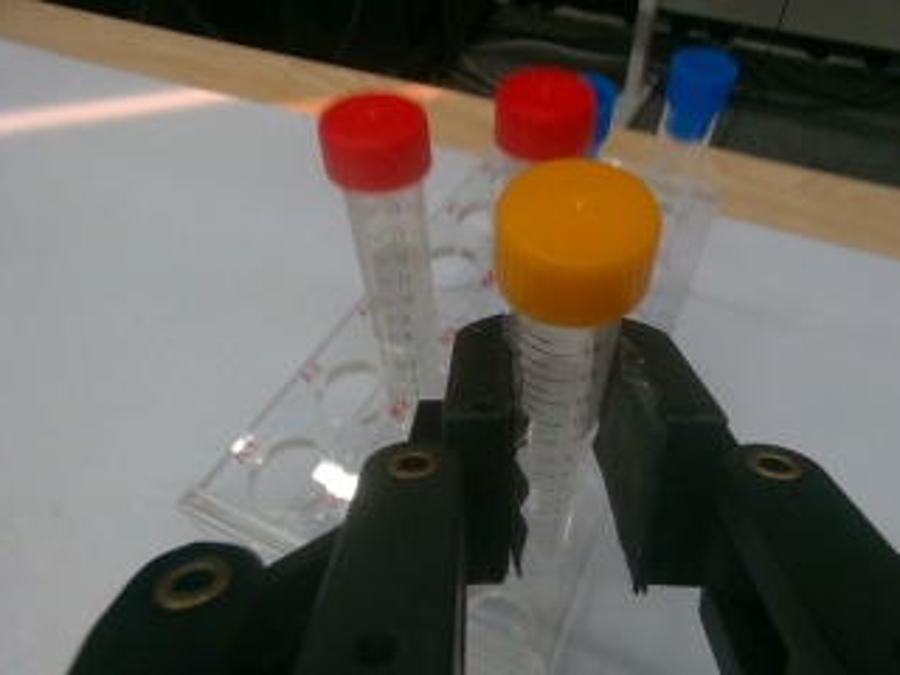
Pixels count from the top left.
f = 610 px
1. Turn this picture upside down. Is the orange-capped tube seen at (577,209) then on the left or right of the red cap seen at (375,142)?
left
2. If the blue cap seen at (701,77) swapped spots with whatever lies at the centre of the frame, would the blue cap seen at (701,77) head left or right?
left
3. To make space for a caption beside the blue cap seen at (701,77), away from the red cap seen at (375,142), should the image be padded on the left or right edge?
right
